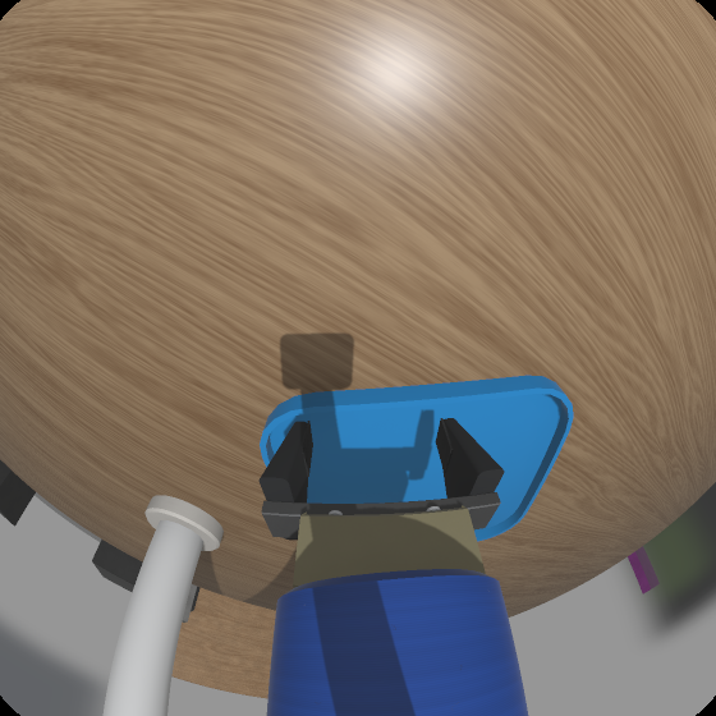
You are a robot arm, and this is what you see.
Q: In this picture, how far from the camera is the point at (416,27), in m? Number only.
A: 0.075
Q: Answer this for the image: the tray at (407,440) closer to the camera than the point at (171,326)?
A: no
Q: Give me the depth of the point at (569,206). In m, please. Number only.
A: 0.115
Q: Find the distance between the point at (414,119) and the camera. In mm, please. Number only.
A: 101
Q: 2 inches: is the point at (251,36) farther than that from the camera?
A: yes
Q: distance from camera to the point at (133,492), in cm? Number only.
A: 25.5
